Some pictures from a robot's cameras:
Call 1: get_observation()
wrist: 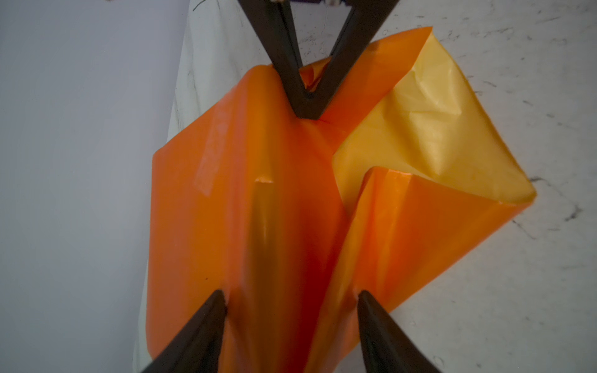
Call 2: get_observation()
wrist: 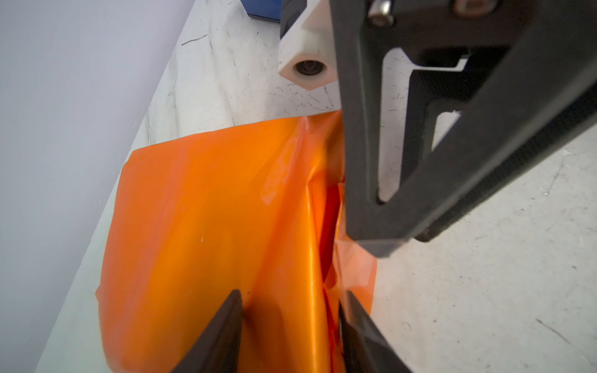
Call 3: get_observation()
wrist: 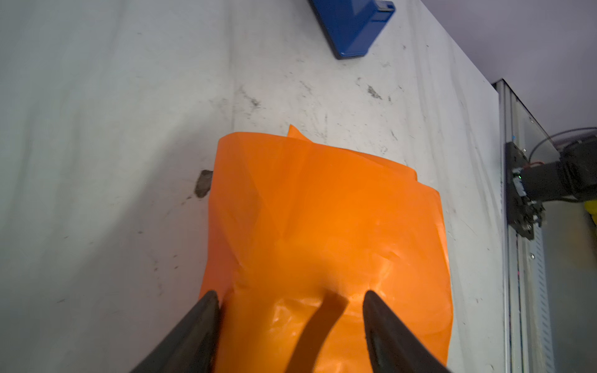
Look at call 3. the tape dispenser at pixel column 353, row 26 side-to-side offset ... Right by 7 cm.
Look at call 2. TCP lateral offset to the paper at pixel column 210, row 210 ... Left by 5 cm.
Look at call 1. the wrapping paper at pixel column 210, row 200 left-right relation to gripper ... Left.
